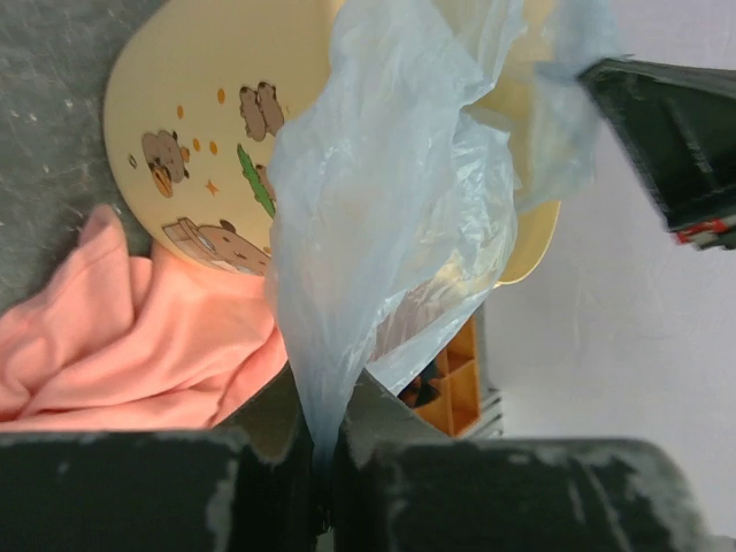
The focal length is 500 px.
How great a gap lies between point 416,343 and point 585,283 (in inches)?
28.04

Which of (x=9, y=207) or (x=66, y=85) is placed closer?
(x=9, y=207)

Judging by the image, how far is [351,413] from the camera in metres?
0.08

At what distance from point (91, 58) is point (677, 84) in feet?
1.15

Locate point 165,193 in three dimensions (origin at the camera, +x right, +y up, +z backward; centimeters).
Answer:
(-12.7, 5.1, -30.1)

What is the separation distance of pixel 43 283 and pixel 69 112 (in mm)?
116

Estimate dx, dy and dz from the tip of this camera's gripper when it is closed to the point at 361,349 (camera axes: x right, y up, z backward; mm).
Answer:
(12, 6, 57)

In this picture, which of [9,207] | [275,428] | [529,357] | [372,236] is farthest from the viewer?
[529,357]

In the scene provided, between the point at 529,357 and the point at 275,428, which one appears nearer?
the point at 275,428

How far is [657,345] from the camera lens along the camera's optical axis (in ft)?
2.44

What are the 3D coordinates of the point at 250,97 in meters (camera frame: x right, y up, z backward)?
(-0.057, 0.085, -0.233)

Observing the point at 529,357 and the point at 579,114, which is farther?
the point at 529,357

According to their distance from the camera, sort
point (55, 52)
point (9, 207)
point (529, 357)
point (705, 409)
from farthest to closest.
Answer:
1. point (529, 357)
2. point (705, 409)
3. point (55, 52)
4. point (9, 207)

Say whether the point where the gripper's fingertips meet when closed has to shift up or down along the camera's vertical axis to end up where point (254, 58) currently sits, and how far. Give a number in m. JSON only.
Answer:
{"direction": "up", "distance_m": 0.120}

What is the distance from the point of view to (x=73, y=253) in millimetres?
296

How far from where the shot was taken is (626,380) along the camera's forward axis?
77.2 centimetres

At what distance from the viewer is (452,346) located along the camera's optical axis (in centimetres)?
69.6

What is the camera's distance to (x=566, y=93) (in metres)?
0.24

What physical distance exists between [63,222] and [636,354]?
0.76 metres

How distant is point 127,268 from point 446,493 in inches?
12.92

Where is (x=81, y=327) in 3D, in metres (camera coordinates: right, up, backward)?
(-0.184, -0.033, -0.304)

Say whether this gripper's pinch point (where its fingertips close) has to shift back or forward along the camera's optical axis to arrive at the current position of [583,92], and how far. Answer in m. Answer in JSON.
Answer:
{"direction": "forward", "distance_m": 0.093}

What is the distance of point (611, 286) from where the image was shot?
771 mm

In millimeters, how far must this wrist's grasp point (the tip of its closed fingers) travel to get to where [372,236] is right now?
58

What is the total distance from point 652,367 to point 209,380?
2.141 feet

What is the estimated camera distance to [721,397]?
706 millimetres

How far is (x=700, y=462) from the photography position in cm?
72.7
